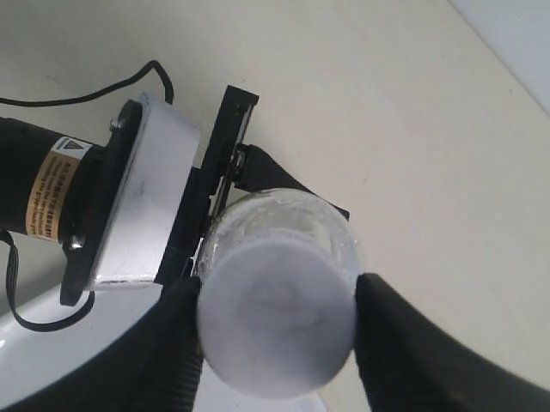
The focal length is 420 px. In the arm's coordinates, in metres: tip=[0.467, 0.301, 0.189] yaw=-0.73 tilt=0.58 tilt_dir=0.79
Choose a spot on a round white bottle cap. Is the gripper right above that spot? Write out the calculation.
Round white bottle cap: pixel (275, 330)
Where the gripper would land: (279, 306)
Gap right in the picture ≈ -0.002 m
Gap up in the picture ≈ -0.005 m
Picture right, in the arm's axes = (cos(yaw), sin(yaw)) = (cos(-0.73), sin(-0.73)) = (0.745, -0.667)
Picture up, in the arm's axes = (-sin(yaw), cos(yaw)) = (0.667, 0.745)
Move = gap right × picture right + gap up × picture up = -0.002 × (0.745, -0.667) + (-0.005) × (0.667, 0.745) = (-0.005, -0.002) m
Target = tip + move = (0.467, 0.301) + (-0.005, -0.002) = (0.462, 0.299) m
Length of the move = √((-0.005)² + (-0.002)²) = 0.005 m
Lined up (within 0.02 m)? 0.005 < 0.02, so yes
